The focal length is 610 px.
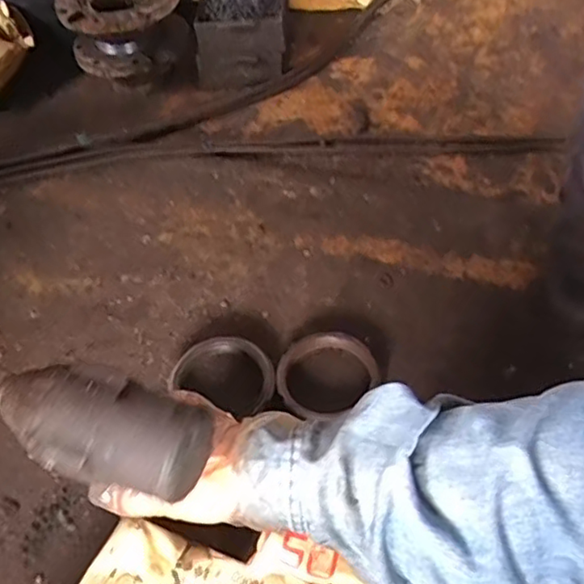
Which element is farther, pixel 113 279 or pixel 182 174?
pixel 182 174

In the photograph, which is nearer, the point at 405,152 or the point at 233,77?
the point at 405,152

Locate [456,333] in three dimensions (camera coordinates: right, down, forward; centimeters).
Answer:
(26.6, 6.6, 99.7)

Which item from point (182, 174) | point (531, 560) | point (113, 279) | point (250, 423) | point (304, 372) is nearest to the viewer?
point (531, 560)

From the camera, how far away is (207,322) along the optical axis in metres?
1.024

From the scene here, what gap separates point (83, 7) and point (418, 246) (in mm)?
940

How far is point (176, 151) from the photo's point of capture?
132.6 cm

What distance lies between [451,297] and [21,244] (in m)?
0.812

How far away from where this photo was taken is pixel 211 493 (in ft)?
1.234

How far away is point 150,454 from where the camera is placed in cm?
33.0

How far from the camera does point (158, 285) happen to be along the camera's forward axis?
106.8 cm

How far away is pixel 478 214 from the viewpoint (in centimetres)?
114.6

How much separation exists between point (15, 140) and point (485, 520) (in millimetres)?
1454

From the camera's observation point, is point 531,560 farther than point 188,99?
No

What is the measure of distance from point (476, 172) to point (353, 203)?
287 millimetres

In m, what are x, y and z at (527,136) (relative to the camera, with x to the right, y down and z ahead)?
(0.498, -0.330, 1.293)

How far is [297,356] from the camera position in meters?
0.952

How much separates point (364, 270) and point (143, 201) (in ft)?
1.555

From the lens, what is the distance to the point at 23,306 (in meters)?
1.080

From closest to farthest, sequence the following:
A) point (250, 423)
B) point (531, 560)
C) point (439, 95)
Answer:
1. point (531, 560)
2. point (250, 423)
3. point (439, 95)

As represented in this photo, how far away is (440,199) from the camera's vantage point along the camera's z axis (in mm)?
1193

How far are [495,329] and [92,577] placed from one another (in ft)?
2.226

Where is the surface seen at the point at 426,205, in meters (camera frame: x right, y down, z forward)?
(0.258, -0.166, 1.172)
